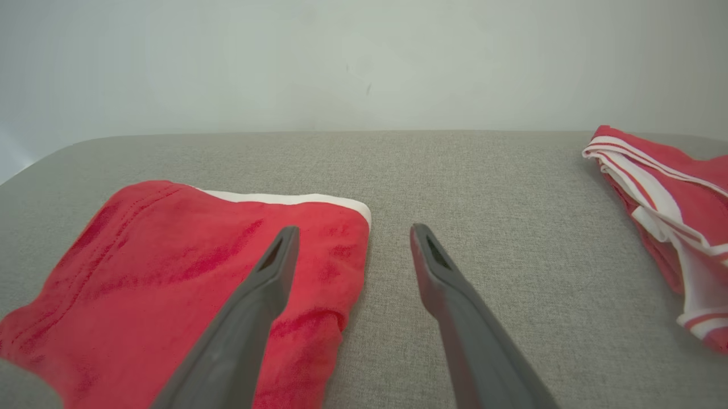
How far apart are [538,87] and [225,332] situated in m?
0.526

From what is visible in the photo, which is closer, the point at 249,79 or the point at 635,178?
the point at 635,178

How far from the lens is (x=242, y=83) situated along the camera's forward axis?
0.513 metres

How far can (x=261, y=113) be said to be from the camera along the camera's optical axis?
54.9cm

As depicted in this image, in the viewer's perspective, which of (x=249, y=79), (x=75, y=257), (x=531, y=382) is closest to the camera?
(x=531, y=382)

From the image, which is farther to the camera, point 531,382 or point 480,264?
point 480,264

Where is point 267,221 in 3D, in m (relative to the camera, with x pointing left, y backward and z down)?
(0.064, -0.188, -0.004)

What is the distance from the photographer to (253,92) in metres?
0.520

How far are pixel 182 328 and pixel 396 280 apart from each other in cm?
12.5

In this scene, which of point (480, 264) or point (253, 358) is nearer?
point (253, 358)

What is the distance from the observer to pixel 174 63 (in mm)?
510

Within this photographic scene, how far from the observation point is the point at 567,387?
13.7 centimetres

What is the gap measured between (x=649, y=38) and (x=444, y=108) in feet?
0.929

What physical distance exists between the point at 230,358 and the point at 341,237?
0.117 meters

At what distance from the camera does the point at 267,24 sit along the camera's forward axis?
43.8 centimetres

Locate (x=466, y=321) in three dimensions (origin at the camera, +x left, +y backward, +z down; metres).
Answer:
(-0.026, -0.071, 0.024)

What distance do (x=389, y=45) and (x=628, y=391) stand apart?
47.7 cm

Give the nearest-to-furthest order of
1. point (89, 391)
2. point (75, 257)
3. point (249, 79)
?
point (89, 391)
point (75, 257)
point (249, 79)

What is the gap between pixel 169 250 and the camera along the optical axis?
0.530 ft

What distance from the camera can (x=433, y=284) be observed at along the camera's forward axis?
85 millimetres

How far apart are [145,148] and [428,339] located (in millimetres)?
459

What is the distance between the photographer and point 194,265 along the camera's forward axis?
16.1 cm

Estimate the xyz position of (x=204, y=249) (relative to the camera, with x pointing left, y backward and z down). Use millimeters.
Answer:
(95, -166, 14)
